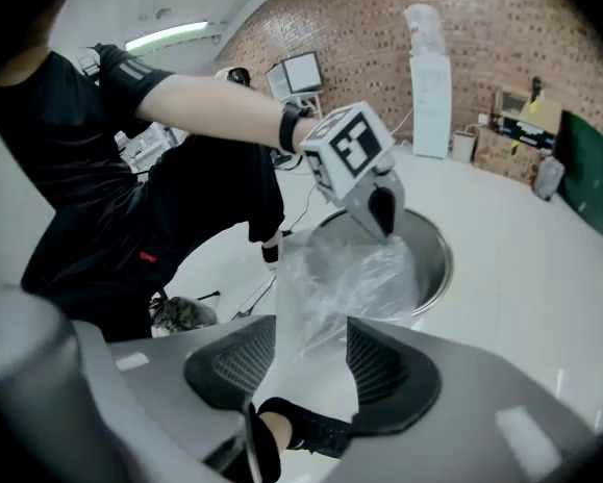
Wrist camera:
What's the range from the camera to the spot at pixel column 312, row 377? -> 34.6cm
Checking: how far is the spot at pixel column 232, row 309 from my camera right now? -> 58.2cm
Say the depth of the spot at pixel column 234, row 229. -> 101.3cm
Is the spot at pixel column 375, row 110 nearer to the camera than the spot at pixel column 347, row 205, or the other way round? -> the spot at pixel column 347, row 205
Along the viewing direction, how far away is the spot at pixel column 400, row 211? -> 21.4cm
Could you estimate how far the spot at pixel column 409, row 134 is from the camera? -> 128.3cm
